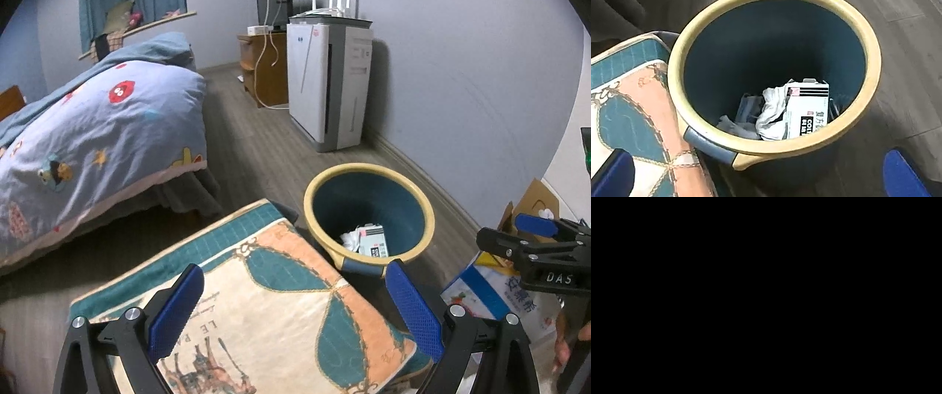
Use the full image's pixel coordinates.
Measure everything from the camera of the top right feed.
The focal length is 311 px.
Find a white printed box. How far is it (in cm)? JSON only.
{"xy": [807, 113], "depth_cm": 47.4}
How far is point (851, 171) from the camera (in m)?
0.52
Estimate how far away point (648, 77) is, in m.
0.41
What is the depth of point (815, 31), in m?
0.47
